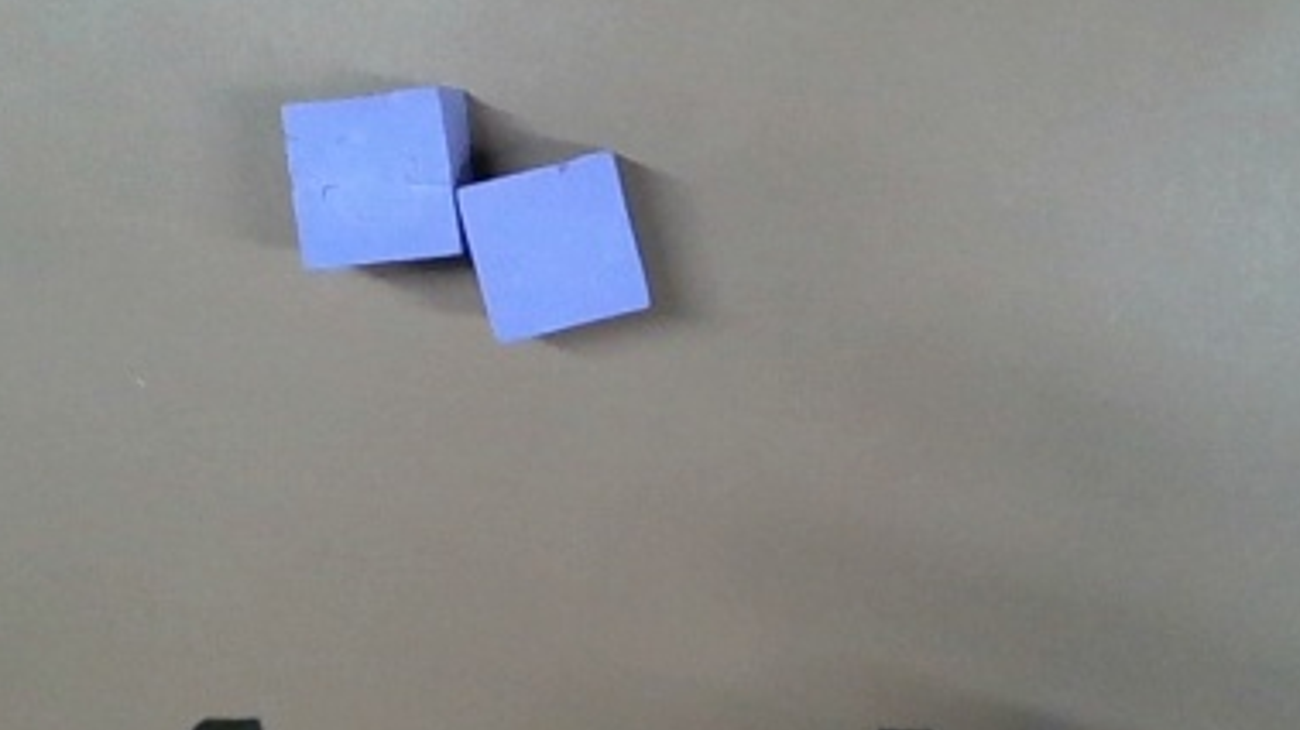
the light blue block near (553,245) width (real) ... 5.9 centimeters
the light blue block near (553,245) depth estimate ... 49.0 centimeters
